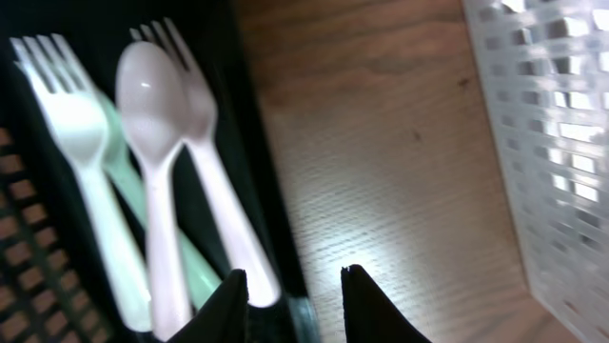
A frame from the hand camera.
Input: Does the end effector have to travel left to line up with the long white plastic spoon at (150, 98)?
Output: Yes
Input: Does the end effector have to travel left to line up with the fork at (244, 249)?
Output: Yes
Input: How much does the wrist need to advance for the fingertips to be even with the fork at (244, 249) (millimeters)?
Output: 65 millimeters
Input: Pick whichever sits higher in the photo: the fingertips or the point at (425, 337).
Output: The fingertips
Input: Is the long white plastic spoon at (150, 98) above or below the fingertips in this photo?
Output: Above
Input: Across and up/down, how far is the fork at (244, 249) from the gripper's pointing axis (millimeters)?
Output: Left: 34 millimeters; down: 42 millimeters
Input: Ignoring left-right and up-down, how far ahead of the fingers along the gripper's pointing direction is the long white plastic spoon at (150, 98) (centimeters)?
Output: 7.1 centimeters
